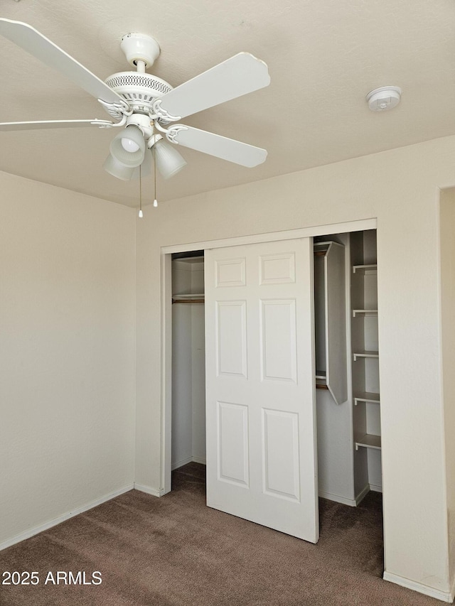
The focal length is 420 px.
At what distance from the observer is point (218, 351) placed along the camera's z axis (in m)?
3.38

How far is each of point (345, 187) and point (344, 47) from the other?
1206mm

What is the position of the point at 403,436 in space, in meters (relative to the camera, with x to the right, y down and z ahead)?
(1.02, 0.78, 2.45)

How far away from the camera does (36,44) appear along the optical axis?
1080 millimetres

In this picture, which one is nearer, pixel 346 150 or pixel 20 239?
pixel 346 150

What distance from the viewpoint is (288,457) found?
9.89ft

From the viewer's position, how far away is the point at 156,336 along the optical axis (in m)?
3.68

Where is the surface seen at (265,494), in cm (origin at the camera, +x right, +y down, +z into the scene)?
(28, 141, 310)

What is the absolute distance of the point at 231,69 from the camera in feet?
3.86

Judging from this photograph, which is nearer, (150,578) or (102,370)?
(150,578)

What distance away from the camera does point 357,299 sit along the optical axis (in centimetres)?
361

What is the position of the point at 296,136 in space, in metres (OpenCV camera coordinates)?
(0.38, -0.92, 2.34)

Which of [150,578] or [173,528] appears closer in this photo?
[150,578]

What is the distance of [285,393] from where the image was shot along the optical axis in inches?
119

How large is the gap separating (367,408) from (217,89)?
3.16m

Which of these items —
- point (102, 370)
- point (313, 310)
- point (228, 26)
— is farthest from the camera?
point (102, 370)

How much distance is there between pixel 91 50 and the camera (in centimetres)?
157

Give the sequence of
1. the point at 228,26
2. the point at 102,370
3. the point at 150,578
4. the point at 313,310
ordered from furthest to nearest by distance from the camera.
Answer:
the point at 102,370 > the point at 313,310 > the point at 150,578 > the point at 228,26

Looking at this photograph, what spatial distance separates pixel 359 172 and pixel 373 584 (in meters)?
2.45

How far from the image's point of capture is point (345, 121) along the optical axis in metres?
2.16

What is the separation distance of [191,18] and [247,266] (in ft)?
6.33

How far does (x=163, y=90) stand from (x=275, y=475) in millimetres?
2618

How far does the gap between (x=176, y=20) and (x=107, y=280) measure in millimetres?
2458
